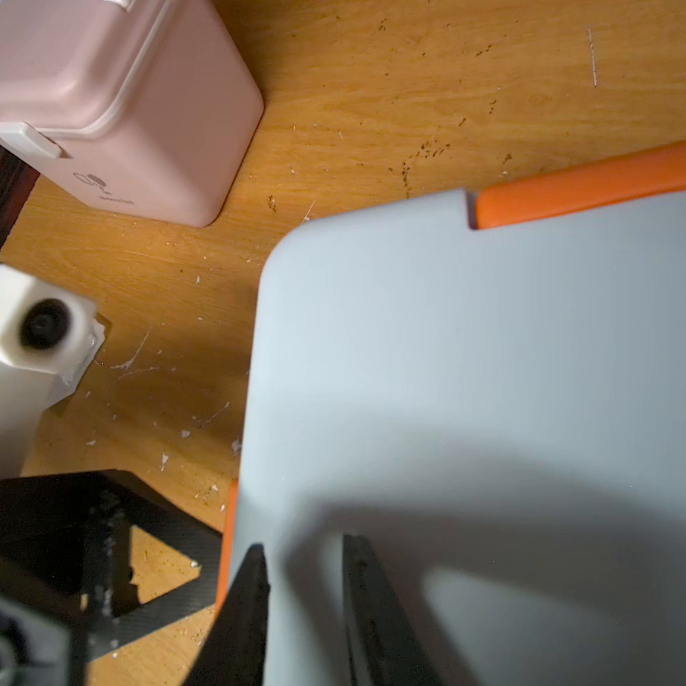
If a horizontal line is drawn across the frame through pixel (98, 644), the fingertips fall above it.
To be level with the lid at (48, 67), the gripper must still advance 232 mm.
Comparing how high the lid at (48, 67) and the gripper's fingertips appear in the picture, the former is higher.
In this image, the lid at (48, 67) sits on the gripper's left.
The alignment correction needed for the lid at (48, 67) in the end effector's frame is 161 mm to the left and 118 mm up.
